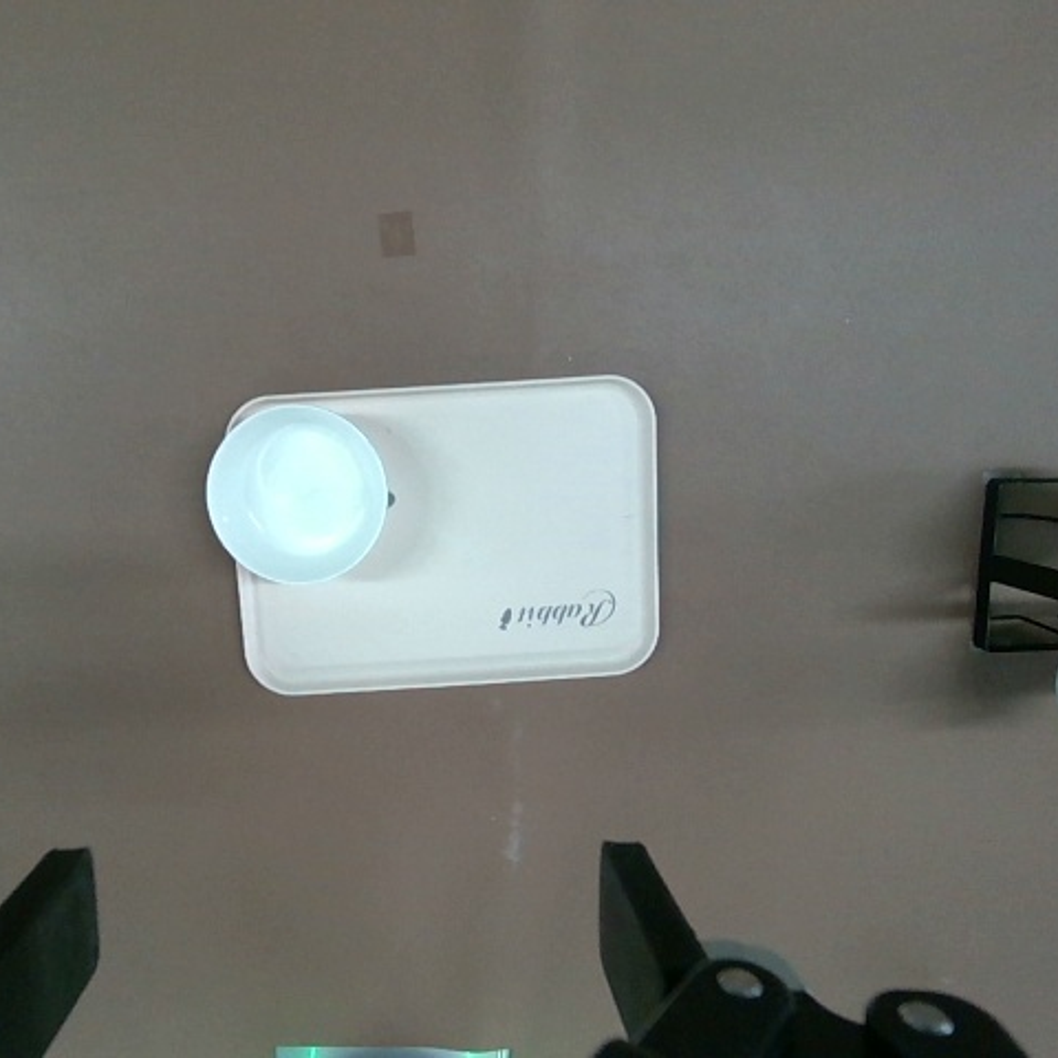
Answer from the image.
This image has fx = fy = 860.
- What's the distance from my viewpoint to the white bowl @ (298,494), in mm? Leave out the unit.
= 601
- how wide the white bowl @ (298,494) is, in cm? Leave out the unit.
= 11.9
